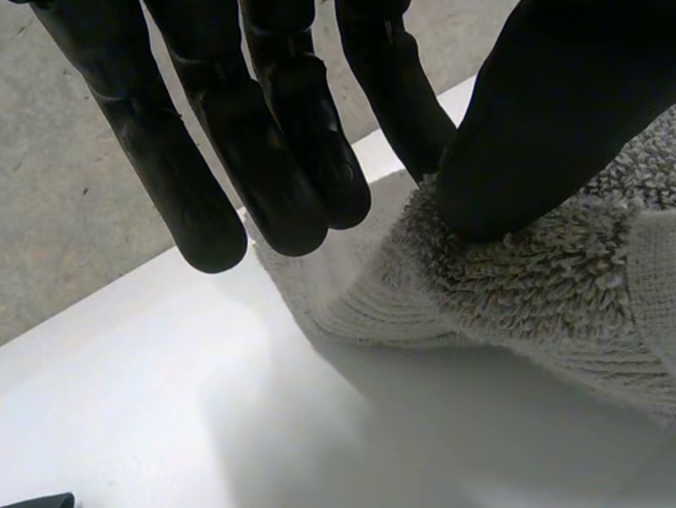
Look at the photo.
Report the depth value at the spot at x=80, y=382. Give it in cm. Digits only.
36.6
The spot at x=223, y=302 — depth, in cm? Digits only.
37.6
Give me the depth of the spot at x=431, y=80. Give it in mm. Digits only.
700
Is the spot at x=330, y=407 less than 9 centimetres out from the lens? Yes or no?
No.
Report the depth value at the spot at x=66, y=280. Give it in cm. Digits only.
57.8
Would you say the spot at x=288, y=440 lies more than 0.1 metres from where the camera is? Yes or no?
Yes.
